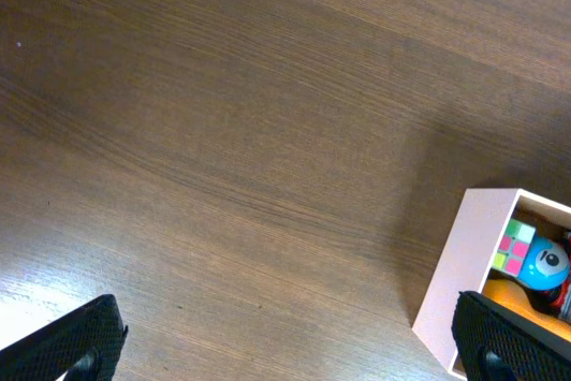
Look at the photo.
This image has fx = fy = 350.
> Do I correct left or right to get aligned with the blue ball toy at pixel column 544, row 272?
right
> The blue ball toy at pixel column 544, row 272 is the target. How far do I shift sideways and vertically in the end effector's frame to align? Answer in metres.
Shift 0.270 metres right and 0.170 metres down.
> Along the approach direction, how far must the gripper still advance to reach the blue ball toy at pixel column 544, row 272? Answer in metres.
It's 0.222 metres.
